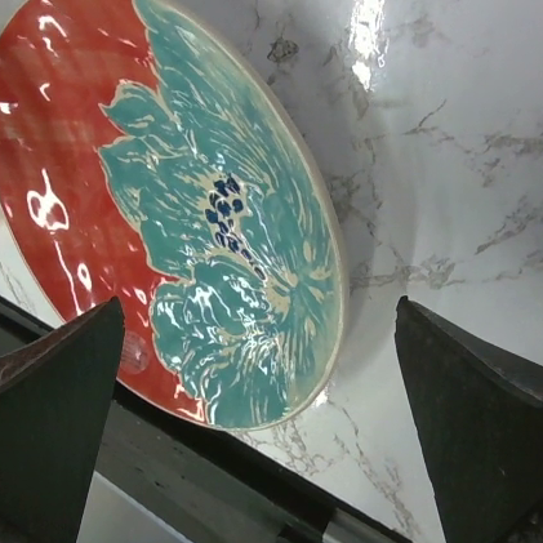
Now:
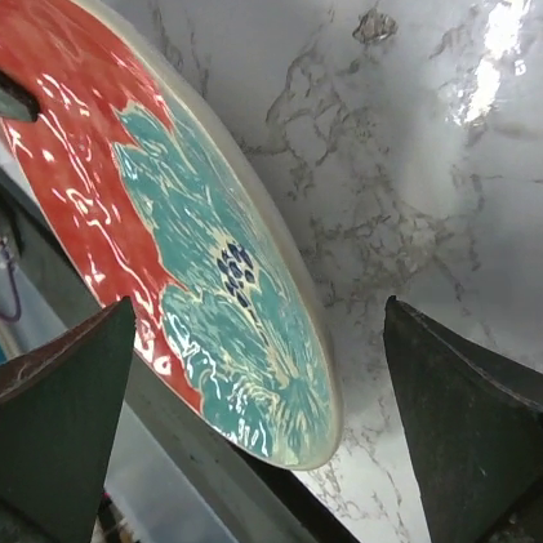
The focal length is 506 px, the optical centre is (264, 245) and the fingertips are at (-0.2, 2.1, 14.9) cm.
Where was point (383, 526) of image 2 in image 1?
[347, 464]
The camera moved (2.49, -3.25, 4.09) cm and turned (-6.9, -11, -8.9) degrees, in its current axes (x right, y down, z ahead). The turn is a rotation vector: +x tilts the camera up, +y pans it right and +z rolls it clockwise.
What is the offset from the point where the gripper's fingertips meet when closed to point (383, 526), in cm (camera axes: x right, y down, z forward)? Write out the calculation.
Same point in image 1: (347, 464)
Lens distortion: small
With the camera's turn undone = (347, 464) rotated by (6.9, 11, 8.9) degrees = (414, 420)
Disparity in y = 420 - 526 = -106 px
Pixels from centre = 420 - 245 = 175 px
Depth = (focal length × move down - pixels from centre × move ahead) / disparity = (506 × (-3.25) - 175 × 4.09) / (-106) = (-1644.5 - 715.75) / (-106) = -2360.25 / (-106) = 22.3 cm
Right of the camera = (x - centre x) × depth / focal length = (383 - 264) × 22.3 / 506 = 5.2 cm
Down from the camera = (y - centre y) × depth / focal length = (526 - 245) × 22.3 / 506 = 12.4 cm
From the fingertips = (right, down, depth) - fingertips = (5.2, 12.4, 22.3) - (-0.2, 2.1, 14.9) = (5.4, 10.3, 7.4) cm
Between the fingers? no
